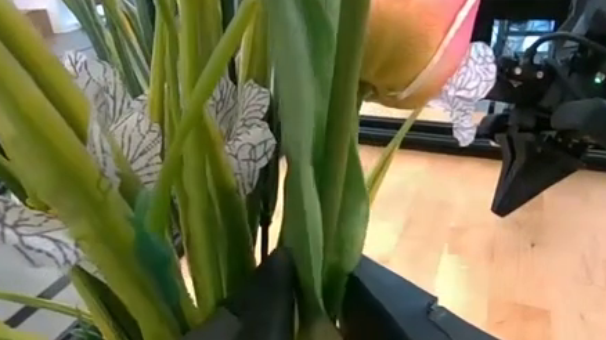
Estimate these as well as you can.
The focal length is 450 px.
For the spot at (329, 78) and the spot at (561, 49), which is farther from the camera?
The spot at (561, 49).

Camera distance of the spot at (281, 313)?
72mm.

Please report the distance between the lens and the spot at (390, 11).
93mm.

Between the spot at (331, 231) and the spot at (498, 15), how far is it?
1160mm.

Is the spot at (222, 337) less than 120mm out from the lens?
Yes.

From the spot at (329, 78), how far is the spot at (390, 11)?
21mm.

